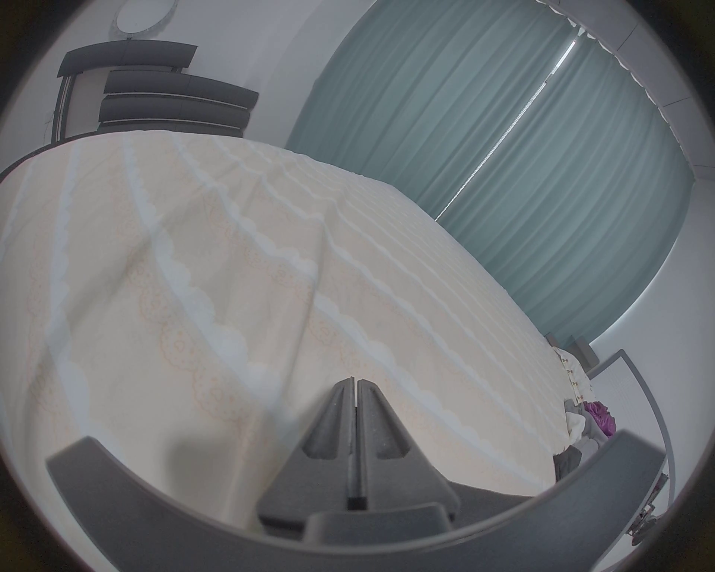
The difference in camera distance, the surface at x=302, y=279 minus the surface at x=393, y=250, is -152 mm.
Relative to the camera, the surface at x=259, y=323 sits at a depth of 104 mm.
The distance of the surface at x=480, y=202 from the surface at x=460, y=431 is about 1426 mm.
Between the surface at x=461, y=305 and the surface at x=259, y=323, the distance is 326 mm.
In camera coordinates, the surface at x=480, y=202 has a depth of 1112 mm.
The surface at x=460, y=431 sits 127 mm from the camera.
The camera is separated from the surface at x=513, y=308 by 716 mm.
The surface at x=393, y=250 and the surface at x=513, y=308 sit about 785 mm from each other.
